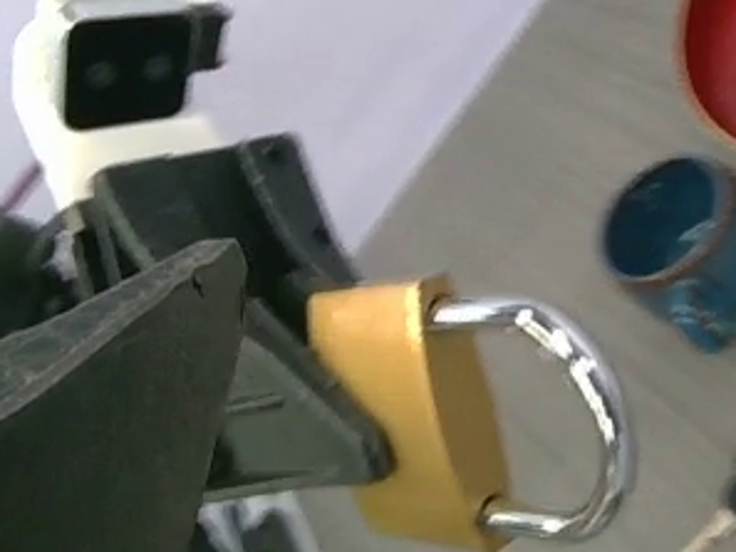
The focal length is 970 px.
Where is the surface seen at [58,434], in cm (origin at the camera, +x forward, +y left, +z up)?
(10.1, 2.9, -1.5)

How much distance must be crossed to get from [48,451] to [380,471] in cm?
15.2

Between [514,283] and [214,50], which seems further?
[514,283]

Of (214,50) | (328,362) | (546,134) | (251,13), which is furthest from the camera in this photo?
(251,13)

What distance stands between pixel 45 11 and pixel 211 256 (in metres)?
0.193

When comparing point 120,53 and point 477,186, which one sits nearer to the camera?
point 120,53

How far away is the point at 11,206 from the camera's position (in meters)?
0.787

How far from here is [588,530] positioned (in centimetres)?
20.6

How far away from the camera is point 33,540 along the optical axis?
0.098 m

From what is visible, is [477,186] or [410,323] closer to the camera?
[410,323]

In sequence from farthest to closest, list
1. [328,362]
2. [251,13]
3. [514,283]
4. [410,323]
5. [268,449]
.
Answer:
1. [251,13]
2. [514,283]
3. [268,449]
4. [328,362]
5. [410,323]

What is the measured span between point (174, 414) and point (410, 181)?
68.4 centimetres

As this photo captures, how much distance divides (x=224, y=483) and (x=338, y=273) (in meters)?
0.067

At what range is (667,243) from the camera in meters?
0.511

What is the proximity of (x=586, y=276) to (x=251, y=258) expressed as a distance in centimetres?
31.5

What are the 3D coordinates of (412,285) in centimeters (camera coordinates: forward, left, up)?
(23.2, -1.1, -0.2)

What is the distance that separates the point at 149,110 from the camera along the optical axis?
0.326m

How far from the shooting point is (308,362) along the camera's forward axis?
0.863 ft

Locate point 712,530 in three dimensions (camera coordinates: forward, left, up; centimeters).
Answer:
(44.0, -15.7, -11.7)

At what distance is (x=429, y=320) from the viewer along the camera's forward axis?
22.8 centimetres

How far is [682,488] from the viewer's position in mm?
466

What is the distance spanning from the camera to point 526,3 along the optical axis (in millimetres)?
850

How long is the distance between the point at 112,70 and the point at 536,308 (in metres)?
0.172
